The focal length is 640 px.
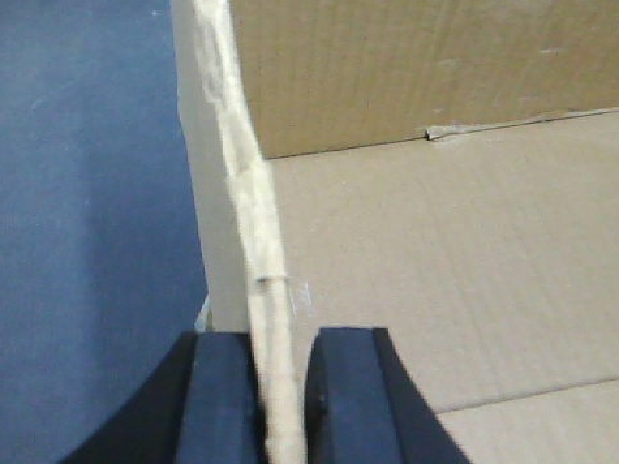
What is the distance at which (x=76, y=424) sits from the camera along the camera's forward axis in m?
0.465

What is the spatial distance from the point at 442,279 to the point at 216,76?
237mm

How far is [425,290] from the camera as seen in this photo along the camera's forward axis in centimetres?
32.0

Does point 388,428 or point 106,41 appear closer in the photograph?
point 388,428

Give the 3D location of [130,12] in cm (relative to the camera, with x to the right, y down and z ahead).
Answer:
(-20.6, -25.4, 72.2)

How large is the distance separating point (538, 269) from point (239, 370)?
271 mm

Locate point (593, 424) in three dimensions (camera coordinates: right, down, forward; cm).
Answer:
(12.2, 8.3, 29.6)

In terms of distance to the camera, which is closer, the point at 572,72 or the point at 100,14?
the point at 572,72

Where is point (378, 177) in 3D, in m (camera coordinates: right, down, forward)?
(0.038, -0.030, 0.354)

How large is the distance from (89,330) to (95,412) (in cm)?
6.5

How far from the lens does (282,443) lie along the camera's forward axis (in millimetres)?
86

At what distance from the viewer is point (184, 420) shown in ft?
0.265

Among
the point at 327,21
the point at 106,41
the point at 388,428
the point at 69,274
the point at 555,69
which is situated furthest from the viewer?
the point at 106,41

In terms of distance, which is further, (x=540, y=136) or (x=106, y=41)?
(x=106, y=41)

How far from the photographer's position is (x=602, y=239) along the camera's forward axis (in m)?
0.345

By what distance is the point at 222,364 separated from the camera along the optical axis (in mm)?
92

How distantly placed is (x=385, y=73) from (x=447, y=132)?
0.220 feet

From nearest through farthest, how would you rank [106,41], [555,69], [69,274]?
[555,69]
[69,274]
[106,41]

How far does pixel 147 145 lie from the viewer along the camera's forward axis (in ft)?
1.981

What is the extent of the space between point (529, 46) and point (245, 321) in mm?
275

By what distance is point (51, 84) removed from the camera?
65.4 centimetres

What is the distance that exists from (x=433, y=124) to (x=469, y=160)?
29 millimetres

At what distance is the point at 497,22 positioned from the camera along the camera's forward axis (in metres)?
0.305
